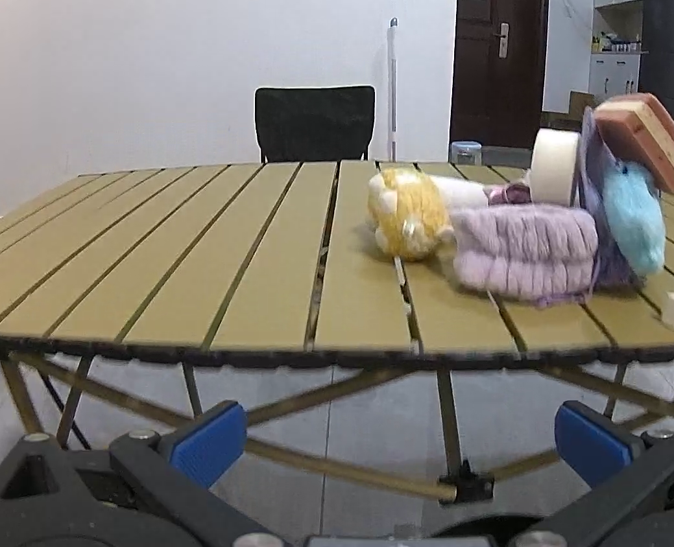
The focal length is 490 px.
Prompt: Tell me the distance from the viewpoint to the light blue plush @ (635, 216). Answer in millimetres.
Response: Approximately 270 mm.

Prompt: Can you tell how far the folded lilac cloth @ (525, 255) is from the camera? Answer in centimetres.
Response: Approximately 29.1 cm.

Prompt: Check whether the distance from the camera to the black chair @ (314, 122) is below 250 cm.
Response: Yes.

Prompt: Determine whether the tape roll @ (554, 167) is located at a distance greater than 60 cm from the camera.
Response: No.

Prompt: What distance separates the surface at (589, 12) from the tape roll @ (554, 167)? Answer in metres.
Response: Approximately 4.434 m.

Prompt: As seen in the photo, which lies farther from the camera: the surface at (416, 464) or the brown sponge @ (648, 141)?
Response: The surface at (416, 464).

